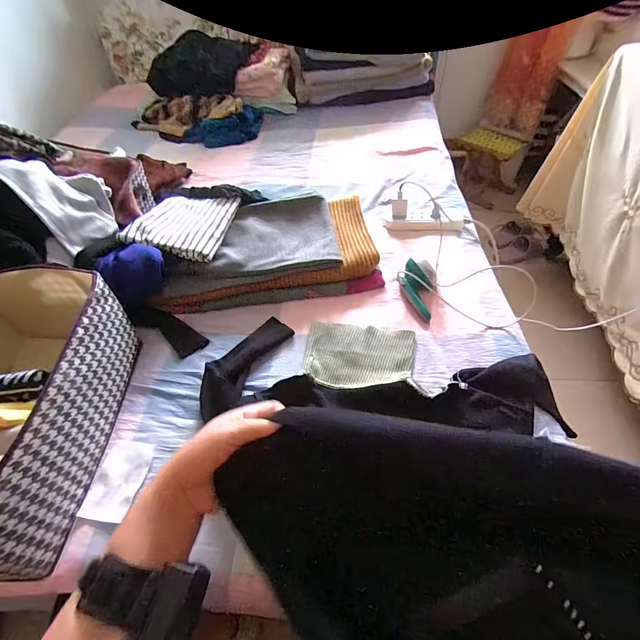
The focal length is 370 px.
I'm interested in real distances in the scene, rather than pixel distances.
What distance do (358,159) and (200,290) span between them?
74.1cm

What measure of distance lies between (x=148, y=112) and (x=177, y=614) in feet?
5.177

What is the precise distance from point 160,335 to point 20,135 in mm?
478

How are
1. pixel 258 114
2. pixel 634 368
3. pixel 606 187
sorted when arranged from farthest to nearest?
1. pixel 258 114
2. pixel 606 187
3. pixel 634 368

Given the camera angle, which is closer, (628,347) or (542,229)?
(628,347)

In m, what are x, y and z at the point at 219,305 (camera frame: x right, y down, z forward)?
(-0.206, -0.030, 0.748)

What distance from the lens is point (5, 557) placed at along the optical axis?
1.406 ft

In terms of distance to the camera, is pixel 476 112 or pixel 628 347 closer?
pixel 628 347

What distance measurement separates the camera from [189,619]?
0.265 meters

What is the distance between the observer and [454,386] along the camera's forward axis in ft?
1.956

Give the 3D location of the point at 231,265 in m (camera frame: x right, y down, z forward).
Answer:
(-0.186, -0.113, 0.766)

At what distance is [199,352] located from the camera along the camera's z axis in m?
0.704

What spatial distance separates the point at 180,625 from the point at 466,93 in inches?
84.56

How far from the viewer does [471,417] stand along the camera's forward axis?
563 millimetres

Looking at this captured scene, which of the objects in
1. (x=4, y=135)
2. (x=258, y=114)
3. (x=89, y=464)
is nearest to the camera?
(x=89, y=464)

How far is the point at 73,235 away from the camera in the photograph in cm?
70.3

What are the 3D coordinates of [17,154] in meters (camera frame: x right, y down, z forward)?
(-0.589, -0.322, 0.714)

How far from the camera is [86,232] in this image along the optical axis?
2.385ft

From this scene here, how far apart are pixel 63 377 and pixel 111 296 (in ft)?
0.568

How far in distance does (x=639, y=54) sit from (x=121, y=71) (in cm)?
193.1

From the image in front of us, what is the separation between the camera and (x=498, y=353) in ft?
2.157

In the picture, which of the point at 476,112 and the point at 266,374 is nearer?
the point at 266,374

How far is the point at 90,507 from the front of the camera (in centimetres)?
52.3
